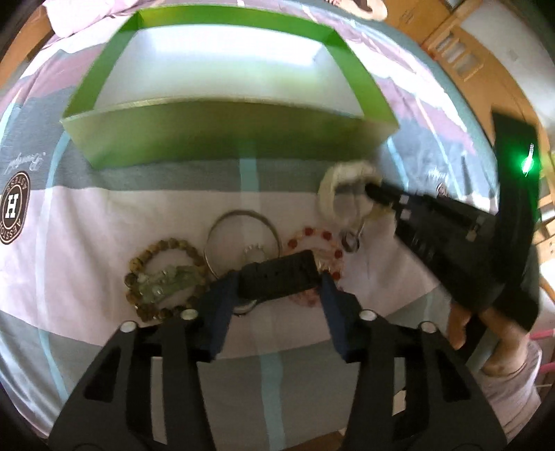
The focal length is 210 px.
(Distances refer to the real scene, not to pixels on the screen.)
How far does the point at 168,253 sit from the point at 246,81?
209 millimetres

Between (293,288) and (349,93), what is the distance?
0.775ft

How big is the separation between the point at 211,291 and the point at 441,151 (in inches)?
19.20

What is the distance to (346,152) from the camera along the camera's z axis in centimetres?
20.1

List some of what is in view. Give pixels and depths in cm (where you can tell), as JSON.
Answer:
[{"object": "red bead bracelet", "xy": [312, 239]}, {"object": "watch", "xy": [332, 187], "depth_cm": 17.2}, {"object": "open green box", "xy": [225, 135], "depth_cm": 14.6}, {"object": "brown bead bracelet", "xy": [162, 277]}, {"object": "silver bangle", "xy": [242, 236]}]

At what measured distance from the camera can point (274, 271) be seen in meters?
0.117

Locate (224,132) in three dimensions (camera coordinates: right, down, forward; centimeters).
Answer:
(-3.8, -6.4, 14.2)

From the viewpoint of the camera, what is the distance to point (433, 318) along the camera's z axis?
0.694 feet

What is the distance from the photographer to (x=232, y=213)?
0.169m

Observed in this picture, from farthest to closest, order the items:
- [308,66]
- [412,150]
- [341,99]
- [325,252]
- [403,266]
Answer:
[412,150]
[308,66]
[341,99]
[403,266]
[325,252]

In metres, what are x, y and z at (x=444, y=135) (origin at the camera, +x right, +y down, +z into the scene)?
(0.414, -0.211, 0.379)

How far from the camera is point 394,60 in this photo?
44.4 cm

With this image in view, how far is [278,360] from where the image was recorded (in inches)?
5.72

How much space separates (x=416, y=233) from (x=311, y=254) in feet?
0.213

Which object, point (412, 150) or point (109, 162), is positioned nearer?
point (109, 162)

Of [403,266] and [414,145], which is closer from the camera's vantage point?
[403,266]

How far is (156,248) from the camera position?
140 millimetres

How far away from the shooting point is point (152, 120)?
108 mm
